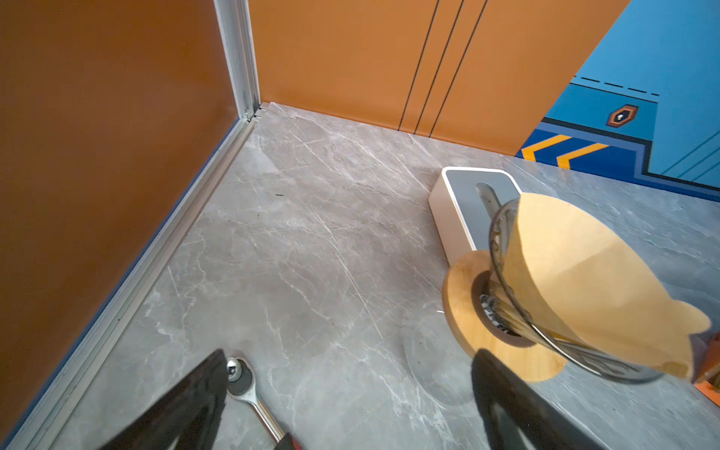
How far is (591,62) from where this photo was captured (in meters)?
0.438

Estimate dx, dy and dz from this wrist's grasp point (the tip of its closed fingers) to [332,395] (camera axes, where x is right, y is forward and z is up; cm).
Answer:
(-1.8, 16.3, -11.5)

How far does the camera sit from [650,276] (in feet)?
0.510

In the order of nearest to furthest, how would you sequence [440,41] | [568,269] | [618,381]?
[618,381] < [568,269] < [440,41]

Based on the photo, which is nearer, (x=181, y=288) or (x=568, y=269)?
(x=568, y=269)

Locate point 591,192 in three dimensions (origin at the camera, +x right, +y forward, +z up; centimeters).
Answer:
(49.7, 51.9, 5.4)

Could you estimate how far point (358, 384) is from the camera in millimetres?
265

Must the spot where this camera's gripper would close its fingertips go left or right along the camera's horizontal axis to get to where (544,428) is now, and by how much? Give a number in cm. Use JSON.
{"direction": "right", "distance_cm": 4.8}

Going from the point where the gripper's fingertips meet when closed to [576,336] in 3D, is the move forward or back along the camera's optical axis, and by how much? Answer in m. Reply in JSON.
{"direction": "forward", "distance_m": 0.028}

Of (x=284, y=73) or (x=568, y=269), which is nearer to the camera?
(x=568, y=269)

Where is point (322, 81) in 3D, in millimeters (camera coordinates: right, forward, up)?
(-59, 524, 271)

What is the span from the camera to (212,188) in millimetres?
390

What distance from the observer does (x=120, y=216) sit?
0.308 metres

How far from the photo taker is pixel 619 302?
0.159 meters

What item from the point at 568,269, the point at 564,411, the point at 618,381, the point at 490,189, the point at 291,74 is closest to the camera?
the point at 618,381

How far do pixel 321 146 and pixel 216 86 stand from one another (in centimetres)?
21.4

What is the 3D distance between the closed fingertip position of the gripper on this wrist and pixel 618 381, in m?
0.134

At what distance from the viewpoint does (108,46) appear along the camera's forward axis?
264 mm

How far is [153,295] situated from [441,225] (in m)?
0.386

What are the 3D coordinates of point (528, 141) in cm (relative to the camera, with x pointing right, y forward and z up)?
(39.5, 55.9, 16.3)

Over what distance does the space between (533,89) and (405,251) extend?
40.4cm

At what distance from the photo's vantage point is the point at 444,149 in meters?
0.533

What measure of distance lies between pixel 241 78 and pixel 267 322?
1.507ft

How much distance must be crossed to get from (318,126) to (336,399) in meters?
0.440

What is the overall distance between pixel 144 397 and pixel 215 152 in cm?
36.4

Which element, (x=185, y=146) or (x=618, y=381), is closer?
(x=618, y=381)

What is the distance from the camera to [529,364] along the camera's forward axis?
0.181 meters
